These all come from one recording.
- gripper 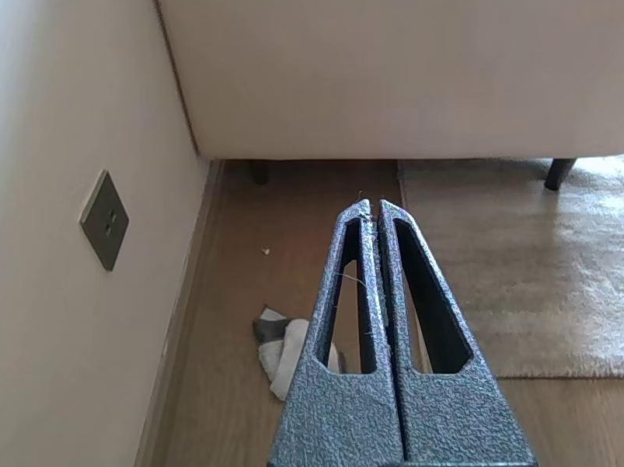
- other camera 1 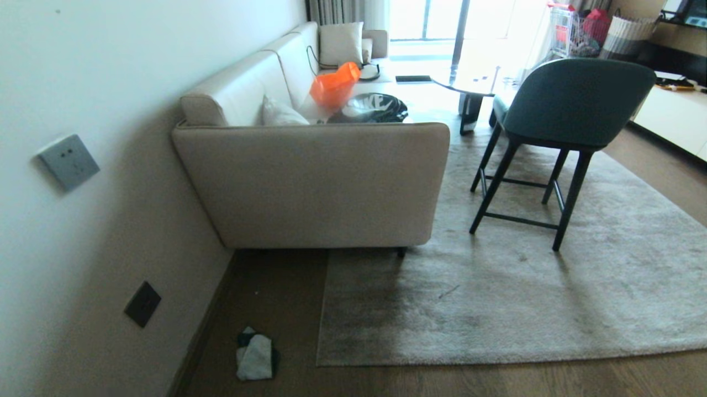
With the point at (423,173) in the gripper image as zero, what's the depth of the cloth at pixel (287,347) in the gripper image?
About -0.326 m
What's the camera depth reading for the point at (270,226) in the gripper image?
About 1.058 m
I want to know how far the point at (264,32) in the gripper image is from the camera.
About 0.789 m
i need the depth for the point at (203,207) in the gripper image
About 1.008 m
